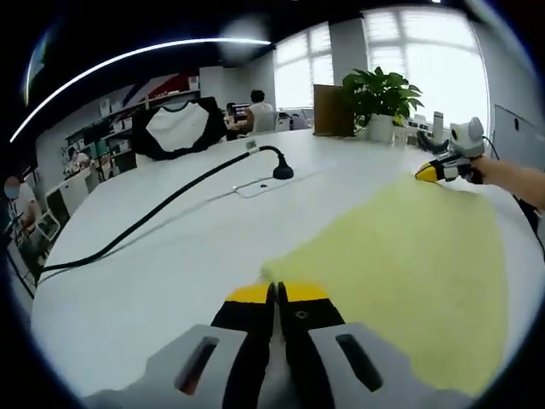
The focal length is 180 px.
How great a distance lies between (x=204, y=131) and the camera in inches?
29.65

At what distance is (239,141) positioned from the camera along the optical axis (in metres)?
0.778

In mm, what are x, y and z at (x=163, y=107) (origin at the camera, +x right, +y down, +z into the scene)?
(-566, -466, 659)

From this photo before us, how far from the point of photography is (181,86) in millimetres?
3419

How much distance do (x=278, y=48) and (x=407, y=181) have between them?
434.5 centimetres

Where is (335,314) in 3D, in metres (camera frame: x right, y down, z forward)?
(0.026, 0.052, 0.068)

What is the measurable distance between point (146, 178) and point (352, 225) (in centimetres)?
51.7

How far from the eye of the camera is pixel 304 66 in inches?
105.14

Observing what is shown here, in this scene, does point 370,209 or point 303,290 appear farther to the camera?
point 370,209

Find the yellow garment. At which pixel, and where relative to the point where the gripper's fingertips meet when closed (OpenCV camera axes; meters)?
(409, 273), offset (0.109, 0.007, -0.016)

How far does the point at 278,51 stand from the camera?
118.08 inches

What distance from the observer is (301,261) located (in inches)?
5.38

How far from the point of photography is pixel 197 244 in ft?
0.549

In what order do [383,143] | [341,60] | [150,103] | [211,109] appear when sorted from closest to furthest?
[383,143], [211,109], [341,60], [150,103]

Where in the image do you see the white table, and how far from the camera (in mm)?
(171, 256), 150 mm

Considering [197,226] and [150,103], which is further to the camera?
[150,103]

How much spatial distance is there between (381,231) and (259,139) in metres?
0.700

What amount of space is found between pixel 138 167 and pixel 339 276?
0.825 meters

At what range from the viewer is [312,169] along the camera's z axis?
34.6 cm
